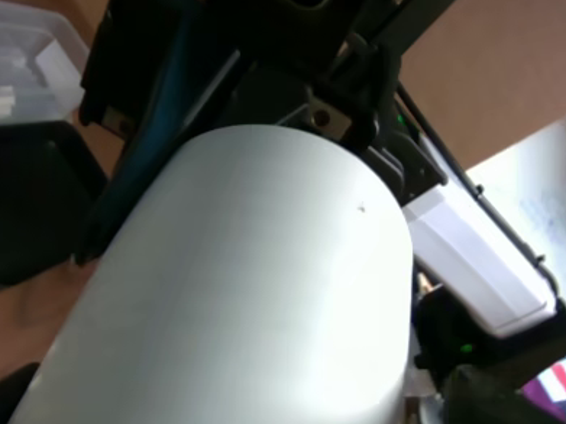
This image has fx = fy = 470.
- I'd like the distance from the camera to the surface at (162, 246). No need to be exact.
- 88mm
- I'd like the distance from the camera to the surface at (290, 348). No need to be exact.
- 75mm
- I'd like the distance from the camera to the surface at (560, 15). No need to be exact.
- 838mm
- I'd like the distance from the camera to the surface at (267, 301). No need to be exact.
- 80mm
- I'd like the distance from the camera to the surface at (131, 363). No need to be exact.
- 70mm
